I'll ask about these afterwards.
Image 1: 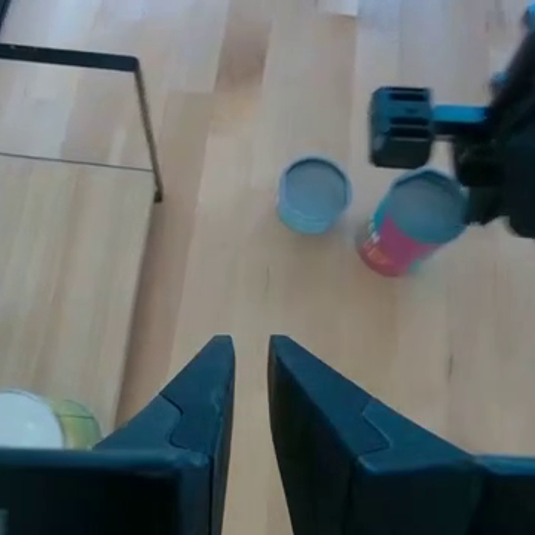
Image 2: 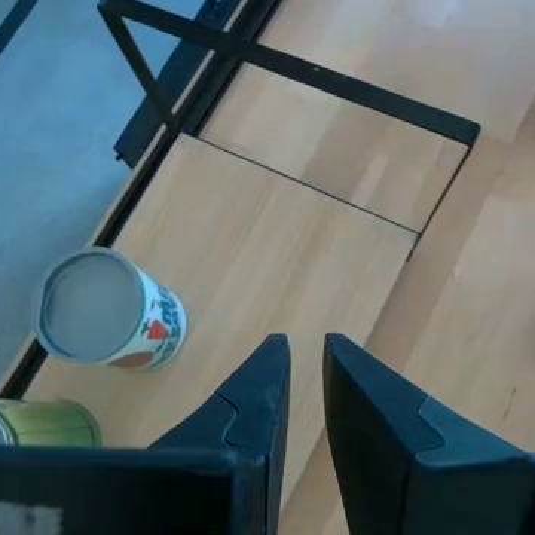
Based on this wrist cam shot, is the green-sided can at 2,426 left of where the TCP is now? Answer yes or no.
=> yes
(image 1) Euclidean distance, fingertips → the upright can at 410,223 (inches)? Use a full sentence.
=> The distance from the fingertips to the upright can at 410,223 is 11.7 inches.
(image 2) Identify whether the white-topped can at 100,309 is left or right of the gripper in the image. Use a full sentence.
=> The lateral correction needed for the white-topped can at 100,309 is to the left.
